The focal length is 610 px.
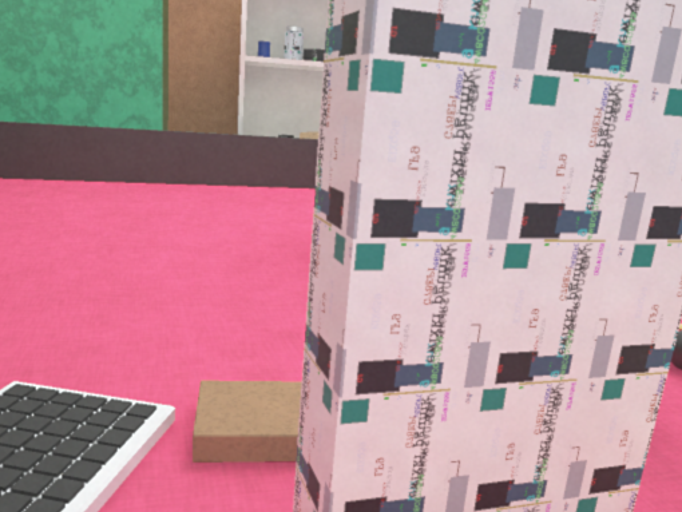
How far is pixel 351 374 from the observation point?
0.264m

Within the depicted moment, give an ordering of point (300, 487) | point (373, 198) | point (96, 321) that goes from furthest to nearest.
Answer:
point (96, 321) > point (300, 487) > point (373, 198)

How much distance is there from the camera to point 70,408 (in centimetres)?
41.4

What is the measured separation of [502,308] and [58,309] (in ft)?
1.713

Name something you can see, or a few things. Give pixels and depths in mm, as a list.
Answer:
- box [246, 421]: 406 mm

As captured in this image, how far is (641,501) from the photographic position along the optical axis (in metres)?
0.392

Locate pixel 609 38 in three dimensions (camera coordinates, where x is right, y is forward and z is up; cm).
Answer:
(11.2, 26.4, 9.1)

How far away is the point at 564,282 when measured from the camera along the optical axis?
29.0cm

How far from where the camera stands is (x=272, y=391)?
1.488 ft

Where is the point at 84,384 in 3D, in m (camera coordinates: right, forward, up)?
(-0.208, 0.480, -0.104)

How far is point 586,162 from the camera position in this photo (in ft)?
0.906

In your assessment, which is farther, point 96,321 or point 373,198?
point 96,321

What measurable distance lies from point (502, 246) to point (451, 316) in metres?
0.038

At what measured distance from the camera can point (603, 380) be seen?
1.030 feet

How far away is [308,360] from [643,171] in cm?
18.3

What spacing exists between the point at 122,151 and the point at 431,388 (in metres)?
1.462

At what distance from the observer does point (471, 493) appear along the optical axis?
0.305 metres
